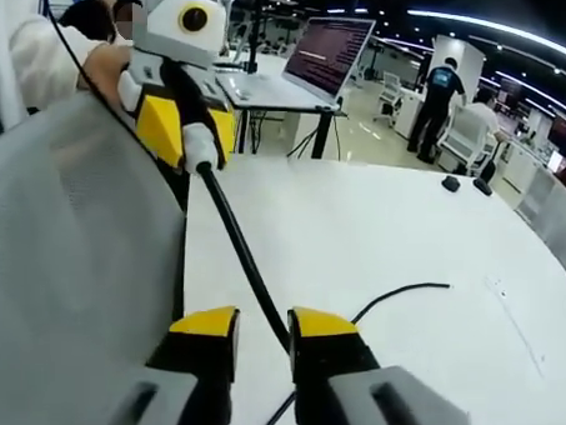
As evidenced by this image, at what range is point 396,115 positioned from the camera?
3.831m

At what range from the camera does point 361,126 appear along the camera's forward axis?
12.146ft

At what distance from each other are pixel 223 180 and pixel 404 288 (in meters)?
0.395

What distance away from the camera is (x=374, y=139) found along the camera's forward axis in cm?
336.8

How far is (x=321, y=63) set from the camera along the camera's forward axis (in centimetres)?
63.6

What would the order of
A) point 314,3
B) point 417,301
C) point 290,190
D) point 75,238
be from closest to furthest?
1. point 75,238
2. point 417,301
3. point 290,190
4. point 314,3

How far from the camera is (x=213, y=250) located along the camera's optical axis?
373 millimetres

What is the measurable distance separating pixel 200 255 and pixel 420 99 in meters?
3.934

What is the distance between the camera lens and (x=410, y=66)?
4.612 m

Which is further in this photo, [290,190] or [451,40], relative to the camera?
[451,40]

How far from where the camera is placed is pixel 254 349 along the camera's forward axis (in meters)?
0.269

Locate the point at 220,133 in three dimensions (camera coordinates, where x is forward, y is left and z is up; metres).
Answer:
(0.157, 0.039, 0.050)

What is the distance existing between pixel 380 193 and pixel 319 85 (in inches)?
12.61

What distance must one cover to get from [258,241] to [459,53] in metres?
6.303

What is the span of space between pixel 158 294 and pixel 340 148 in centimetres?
281.6

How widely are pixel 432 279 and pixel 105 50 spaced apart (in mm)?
586

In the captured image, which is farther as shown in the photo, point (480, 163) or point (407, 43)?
point (407, 43)

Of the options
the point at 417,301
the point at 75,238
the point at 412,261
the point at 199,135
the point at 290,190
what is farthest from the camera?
the point at 290,190

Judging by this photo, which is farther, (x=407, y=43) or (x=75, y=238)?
(x=407, y=43)

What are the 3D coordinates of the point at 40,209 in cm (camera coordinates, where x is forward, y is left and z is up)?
(14.3, 19.0, -0.2)

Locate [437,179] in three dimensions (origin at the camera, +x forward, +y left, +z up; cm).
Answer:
(79.3, -53.5, 10.4)

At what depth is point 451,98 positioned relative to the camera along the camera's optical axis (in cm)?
259.4

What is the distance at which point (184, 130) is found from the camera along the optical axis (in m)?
0.144
